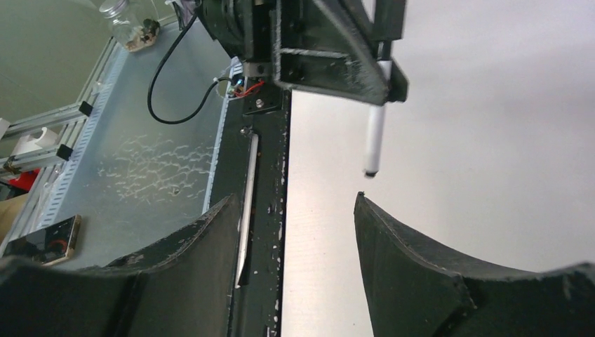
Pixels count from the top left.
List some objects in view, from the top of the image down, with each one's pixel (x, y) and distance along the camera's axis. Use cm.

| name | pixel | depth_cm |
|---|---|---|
| glass jar | [132, 24] | 73.7 |
| white plastic roll | [48, 137] | 69.5 |
| red plastic object | [25, 181] | 68.3 |

